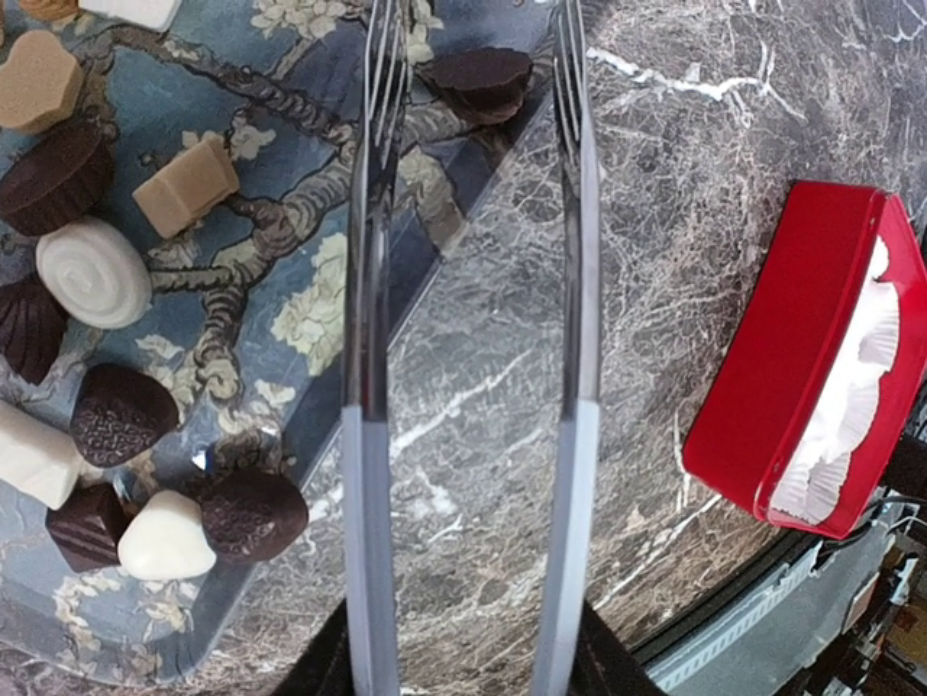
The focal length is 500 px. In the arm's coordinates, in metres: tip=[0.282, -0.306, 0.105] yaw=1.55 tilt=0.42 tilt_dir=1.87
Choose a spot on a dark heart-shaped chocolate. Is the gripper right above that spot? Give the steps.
Dark heart-shaped chocolate: at (481, 83)
Where the gripper would land: (364, 442)
Error right in the image ~ 0.032 m
Error up in the image ~ 0.112 m
Image right, in the arm's axes = (cos(yaw), sin(yaw)) = (cos(1.55), sin(1.55)) = (0.021, 1.000)
Image up, in the arm's axes = (-sin(yaw), cos(yaw)) = (-1.000, 0.021)
Move = error right * image right + error up * image up = 0.032 * (0.021, 1.000) + 0.112 * (-1.000, 0.021) = (-0.111, 0.034) m
Target = tip + move = (0.282, -0.306) + (-0.111, 0.034) = (0.171, -0.272) m
Length of the move = sqrt((-0.111)**2 + 0.034**2) = 0.116 m
Lined up (within 0.02 m)? 0.116 >= 0.02, so no
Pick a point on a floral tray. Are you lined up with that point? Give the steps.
Floral tray: at (239, 334)
Where the gripper would land: (364, 442)
Error right in the image ~ -0.037 m
Error up in the image ~ 0.043 m
Image right, in the arm's axes = (cos(yaw), sin(yaw)) = (cos(1.55), sin(1.55)) = (0.021, 1.000)
Image up, in the arm's axes = (-sin(yaw), cos(yaw)) = (-1.000, 0.021)
Move = error right * image right + error up * image up = -0.037 * (0.021, 1.000) + 0.043 * (-1.000, 0.021) = (-0.044, -0.036) m
Target = tip + move = (0.282, -0.306) + (-0.044, -0.036) = (0.238, -0.342) m
Length of the move = sqrt((-0.044)**2 + (-0.036)**2) = 0.057 m
Lined up (within 0.02 m)? 0.057 >= 0.02, so no
